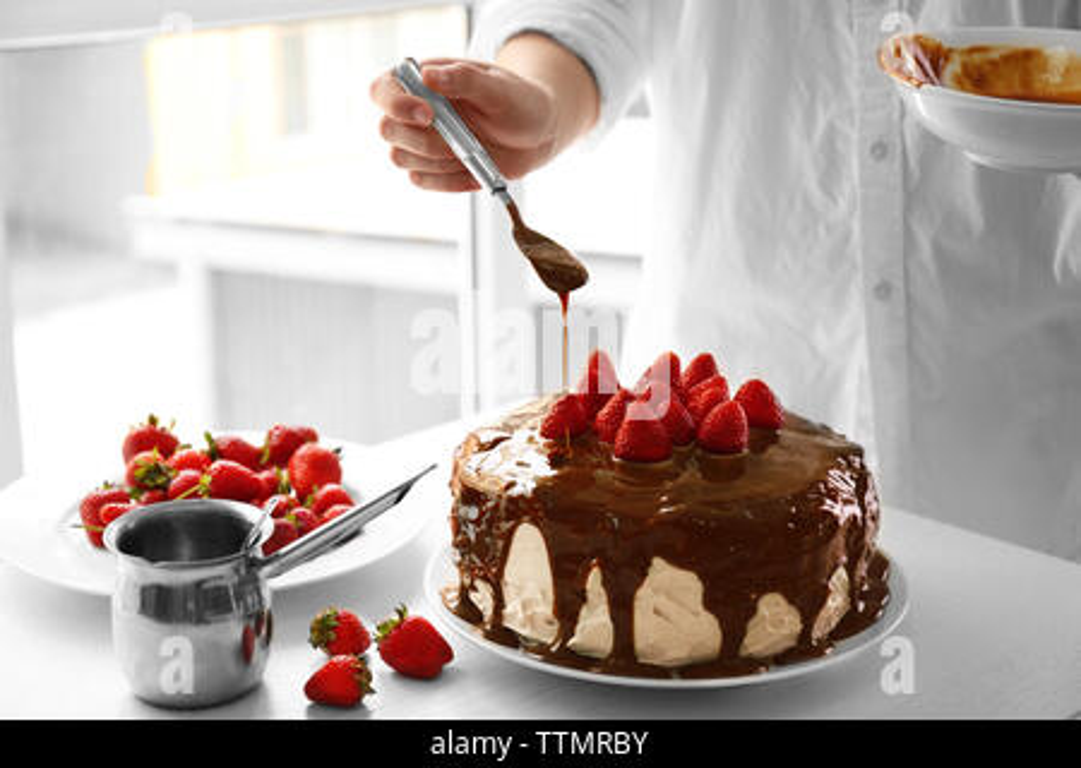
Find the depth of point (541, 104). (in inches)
The distance from the camera to point (541, 104) is 53.6 inches.
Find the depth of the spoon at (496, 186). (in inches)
The distance from the camera to the spoon at (496, 186) is 49.0 inches.
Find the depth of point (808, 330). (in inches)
The distance from the camera to point (808, 330) is 58.2 inches.
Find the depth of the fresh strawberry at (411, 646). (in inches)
The distance from the camera to the fresh strawberry at (411, 646) is 44.3 inches.
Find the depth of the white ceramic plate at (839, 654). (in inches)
The distance from the camera to the white ceramic plate at (839, 654) is 44.0 inches.
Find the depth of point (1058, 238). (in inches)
The distance from the camera to point (1058, 238) is 56.4 inches.
